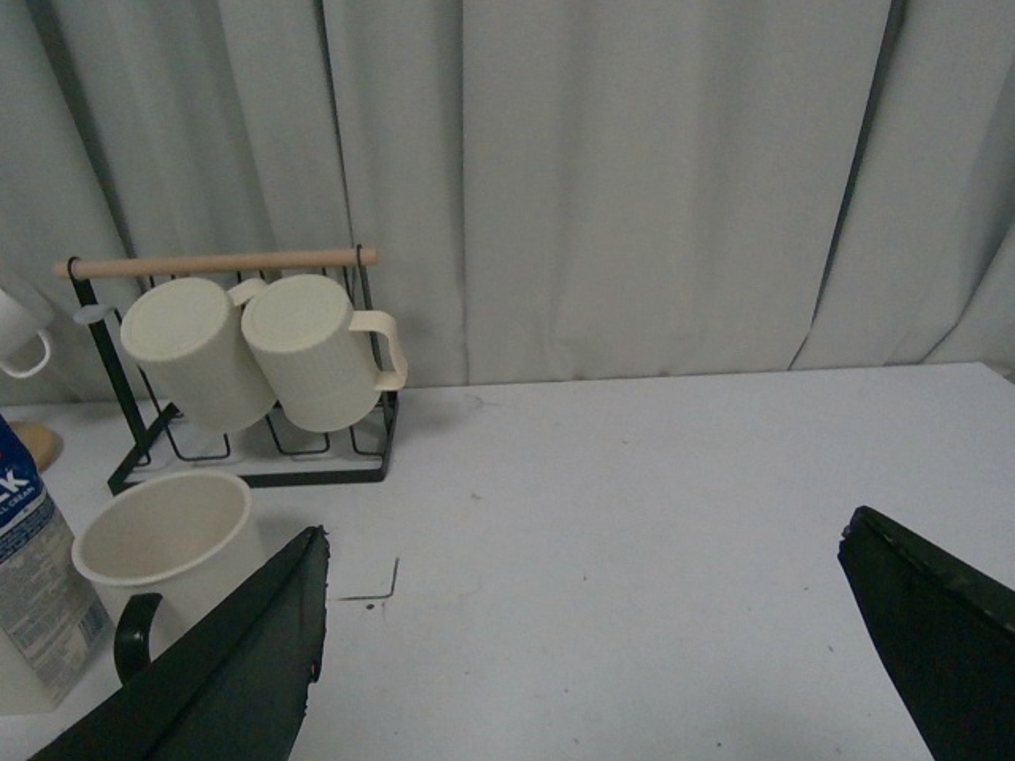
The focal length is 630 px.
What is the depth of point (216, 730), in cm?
6.8
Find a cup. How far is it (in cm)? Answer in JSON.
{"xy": [305, 333], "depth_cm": 42.5}
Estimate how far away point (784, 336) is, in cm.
62.9
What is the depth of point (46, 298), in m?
0.557
